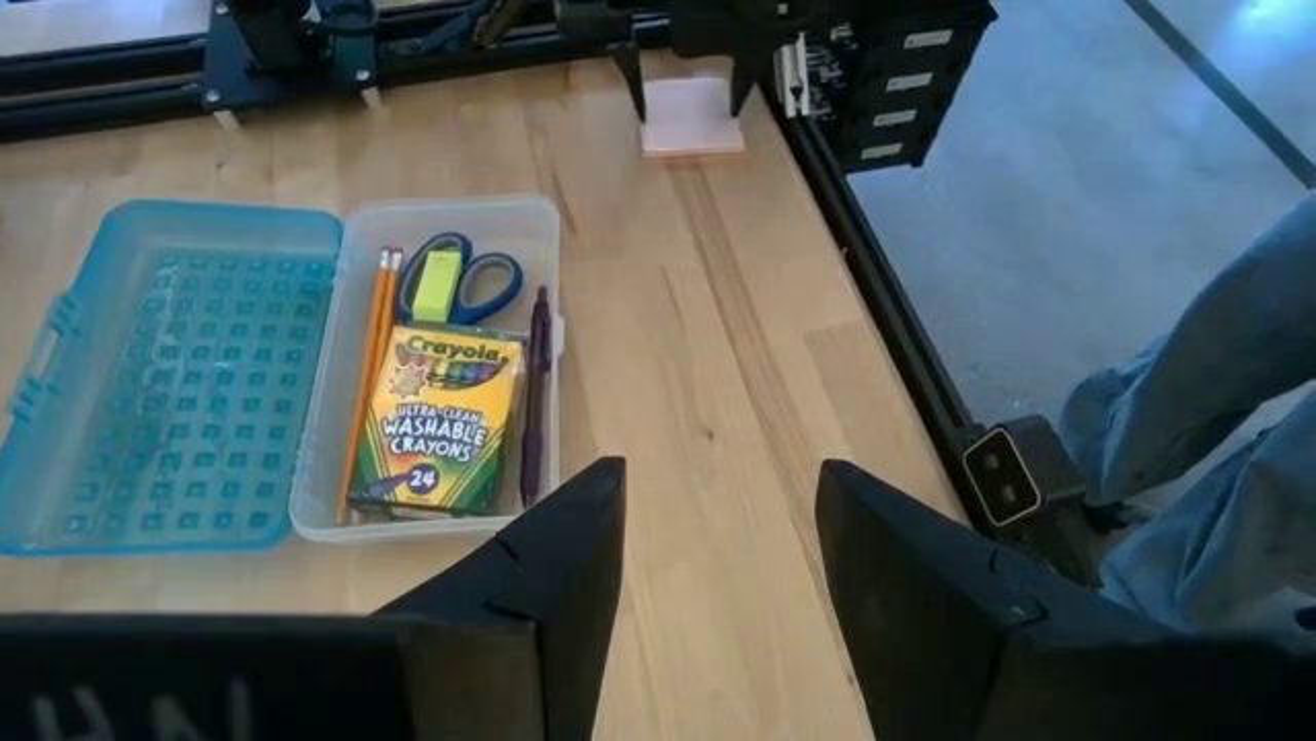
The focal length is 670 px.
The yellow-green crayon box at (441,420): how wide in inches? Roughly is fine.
3 in

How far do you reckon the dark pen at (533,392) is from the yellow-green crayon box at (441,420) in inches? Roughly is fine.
2 in

